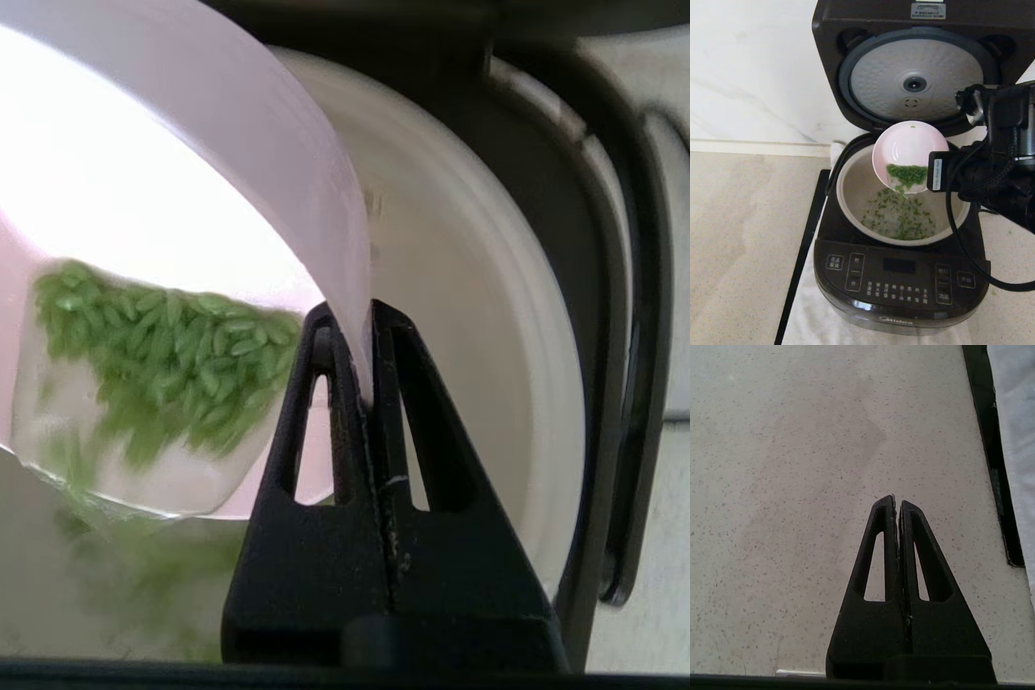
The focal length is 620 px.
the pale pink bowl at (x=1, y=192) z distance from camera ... 6.2 in.
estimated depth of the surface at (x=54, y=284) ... 6.8 in.
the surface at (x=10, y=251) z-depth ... 6.6 in.
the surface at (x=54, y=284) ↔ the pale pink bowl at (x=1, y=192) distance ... 1.1 in.
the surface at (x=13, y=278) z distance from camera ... 6.8 in.
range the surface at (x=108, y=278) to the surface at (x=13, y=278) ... 1.1 in.
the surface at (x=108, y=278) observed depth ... 6.8 in.
